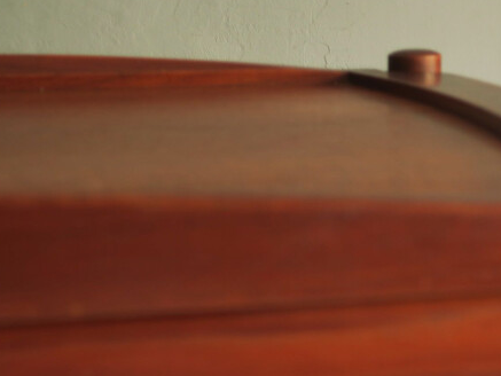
Report the depth value at the point at (34,320).
[A] 29 cm
[B] 61 cm
B
Find the distance between the point at (110,78) and the camera.
[A] 205 cm
[B] 424 cm
[C] 99 cm
C
What is the true 3D distance from the point at (95,271) to the round wooden peg at (415,62)?
[A] 90 cm
[B] 44 cm
[C] 129 cm
[D] 63 cm
B
So is the round wooden peg at (415,62) further from the camera than 200 cm, would you say?
[A] No
[B] Yes
A
distance from camera to the point at (95,271)?
[A] 61 cm
[B] 103 cm
A
Tell me the distance between the camera and the point at (440,304).
[A] 32 cm
[B] 62 cm
B
